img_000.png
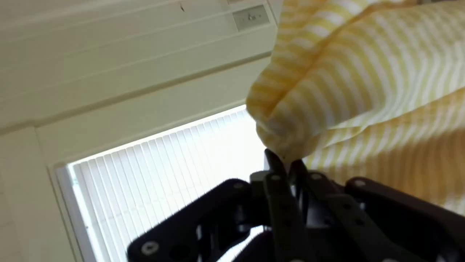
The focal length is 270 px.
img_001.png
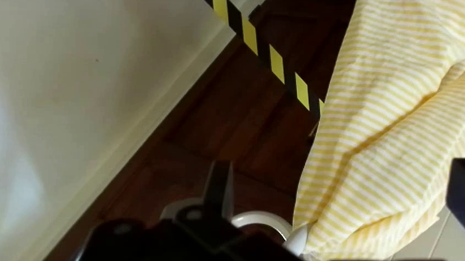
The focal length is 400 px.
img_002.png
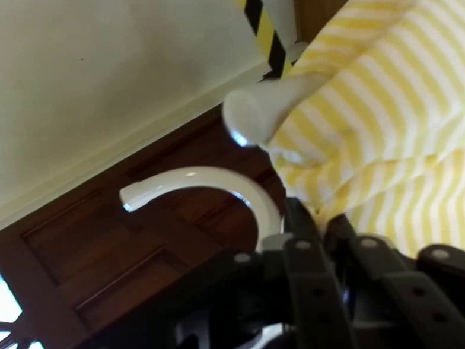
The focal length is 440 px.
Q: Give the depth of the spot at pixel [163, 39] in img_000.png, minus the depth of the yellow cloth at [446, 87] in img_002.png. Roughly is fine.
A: 98 cm
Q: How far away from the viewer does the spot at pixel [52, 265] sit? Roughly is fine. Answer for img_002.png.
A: approx. 123 cm
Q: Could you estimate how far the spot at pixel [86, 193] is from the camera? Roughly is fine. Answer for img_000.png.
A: approx. 98 cm
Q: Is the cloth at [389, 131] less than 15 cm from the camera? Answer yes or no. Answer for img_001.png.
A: no
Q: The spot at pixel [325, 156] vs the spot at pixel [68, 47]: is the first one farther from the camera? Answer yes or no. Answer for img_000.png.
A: no
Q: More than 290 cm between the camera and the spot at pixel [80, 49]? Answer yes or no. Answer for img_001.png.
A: no
